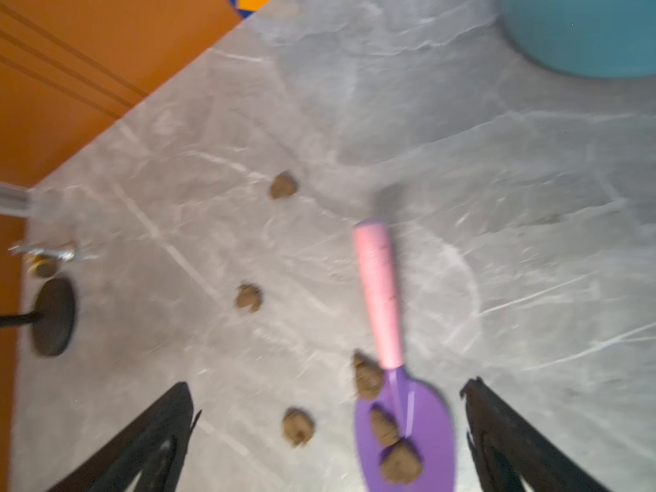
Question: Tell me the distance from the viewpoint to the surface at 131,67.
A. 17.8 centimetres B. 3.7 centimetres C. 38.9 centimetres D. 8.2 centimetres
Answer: C

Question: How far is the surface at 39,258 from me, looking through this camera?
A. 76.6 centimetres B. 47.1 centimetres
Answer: B

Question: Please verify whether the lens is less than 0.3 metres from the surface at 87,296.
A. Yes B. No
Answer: B

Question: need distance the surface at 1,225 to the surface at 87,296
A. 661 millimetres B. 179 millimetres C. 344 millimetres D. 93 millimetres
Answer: C

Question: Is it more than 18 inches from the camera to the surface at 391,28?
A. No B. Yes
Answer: A

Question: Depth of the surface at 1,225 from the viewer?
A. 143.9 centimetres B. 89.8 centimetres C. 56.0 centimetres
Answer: C

